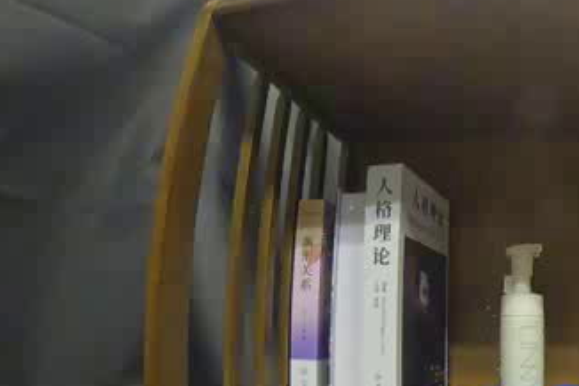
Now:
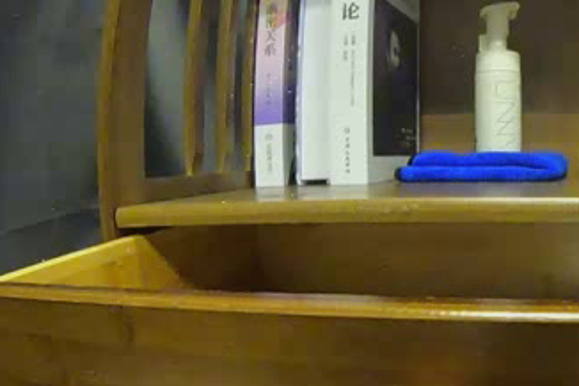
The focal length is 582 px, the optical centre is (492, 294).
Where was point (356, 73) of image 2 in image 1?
[386, 320]
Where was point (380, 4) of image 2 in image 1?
[410, 246]
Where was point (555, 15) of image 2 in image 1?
[578, 234]
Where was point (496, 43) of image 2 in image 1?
[521, 285]
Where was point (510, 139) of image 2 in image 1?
[533, 383]
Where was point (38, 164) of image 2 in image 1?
[77, 336]
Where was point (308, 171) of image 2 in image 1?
out of view
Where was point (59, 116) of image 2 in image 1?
[99, 291]
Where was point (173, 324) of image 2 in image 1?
out of view
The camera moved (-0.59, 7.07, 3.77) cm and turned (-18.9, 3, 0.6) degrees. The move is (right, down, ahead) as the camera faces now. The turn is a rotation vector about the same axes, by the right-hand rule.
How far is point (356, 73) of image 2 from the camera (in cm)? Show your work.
Match in image 1: (386, 320)
Lens distortion: too large to triangulate
Depth by eye ≈ 43.9 cm
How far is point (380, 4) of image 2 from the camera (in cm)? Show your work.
Match in image 1: (410, 246)
Lens distortion: too large to triangulate
Depth by eye ≈ 45.0 cm
